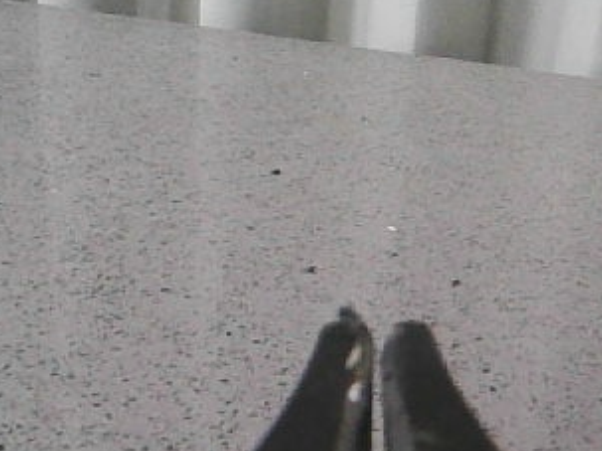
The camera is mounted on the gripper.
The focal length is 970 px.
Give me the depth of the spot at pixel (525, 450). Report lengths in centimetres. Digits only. 31.5
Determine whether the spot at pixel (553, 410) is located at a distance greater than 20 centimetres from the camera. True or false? true
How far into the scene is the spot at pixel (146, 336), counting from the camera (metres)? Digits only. 0.360
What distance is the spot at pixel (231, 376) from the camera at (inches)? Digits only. 13.5
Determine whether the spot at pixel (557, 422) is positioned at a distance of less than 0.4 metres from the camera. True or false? true
